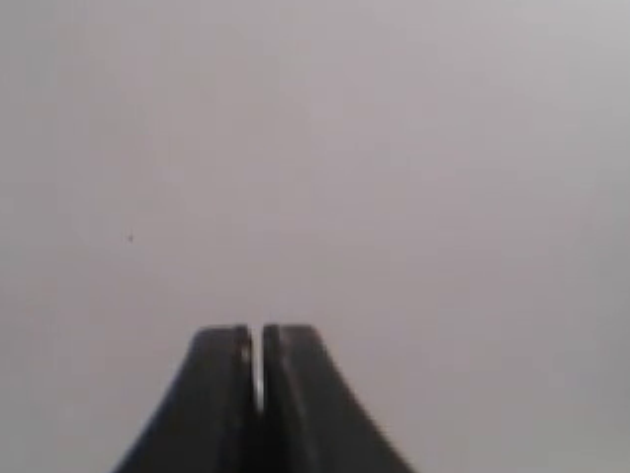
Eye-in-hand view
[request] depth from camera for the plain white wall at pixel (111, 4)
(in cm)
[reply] 64.2cm
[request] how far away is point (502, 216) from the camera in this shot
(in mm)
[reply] 962mm
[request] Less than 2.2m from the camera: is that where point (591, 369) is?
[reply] Yes
